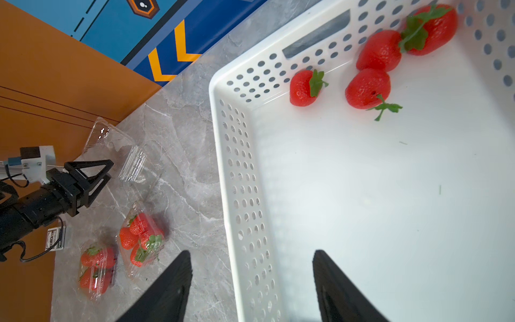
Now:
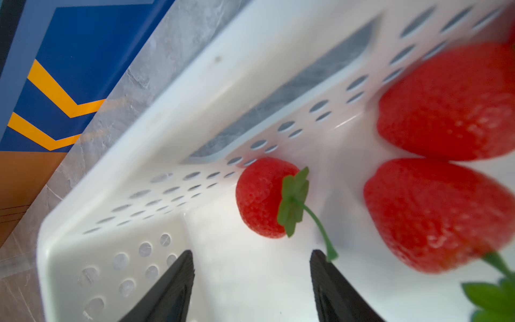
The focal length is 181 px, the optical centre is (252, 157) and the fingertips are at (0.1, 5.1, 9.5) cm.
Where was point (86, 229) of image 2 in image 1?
[230, 79]
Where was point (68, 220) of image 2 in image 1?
[231, 69]
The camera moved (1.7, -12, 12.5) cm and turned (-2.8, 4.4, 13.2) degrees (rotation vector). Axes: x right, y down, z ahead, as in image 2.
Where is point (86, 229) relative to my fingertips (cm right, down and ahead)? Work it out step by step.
Same point in image 1: (230, 79)
Lens distortion: small, but non-square pixels can throw off triangulation
Estimated depth ≈ 8.9 cm
Right of the camera = (x - centre x) * depth / focal length = (86 - 252) * 8.9 / 181 = -8.2 cm
Down from the camera = (y - centre y) * depth / focal length = (229 - 157) * 8.9 / 181 = 3.5 cm
From the fingertips = (right, down, depth) - fingertips = (-8.2, 3.5, 8.9) - (0.1, 5.1, 9.5) = (-8.3, -1.6, -0.6) cm
Would the fingertips close on that exact spot? no
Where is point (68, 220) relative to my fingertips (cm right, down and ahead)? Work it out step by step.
Same point in image 1: (231, 69)
Lens distortion: small, but non-square pixels can throw off triangulation
Estimated depth ≈ 7.8 cm
Right of the camera = (x - centre x) * depth / focal length = (68 - 252) * 7.8 / 181 = -7.9 cm
Down from the camera = (y - centre y) * depth / focal length = (220 - 157) * 7.8 / 181 = 2.7 cm
From the fingertips = (right, down, depth) - fingertips = (-7.9, 2.7, 7.8) - (0.1, 5.1, 9.5) = (-8.0, -2.4, -1.7) cm
Would the fingertips close on that exact spot? no
